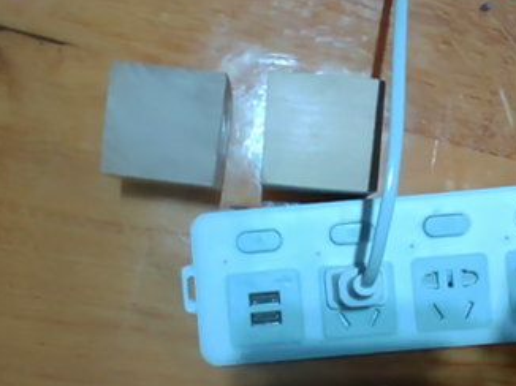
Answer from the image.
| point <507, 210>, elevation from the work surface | 3.4 cm |
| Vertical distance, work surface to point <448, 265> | 3.4 cm |
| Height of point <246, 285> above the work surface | 3.2 cm |
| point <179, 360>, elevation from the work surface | 0.0 cm |
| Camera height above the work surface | 35.1 cm |
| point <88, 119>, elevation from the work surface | 0.0 cm |
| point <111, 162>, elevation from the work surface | 5.3 cm |
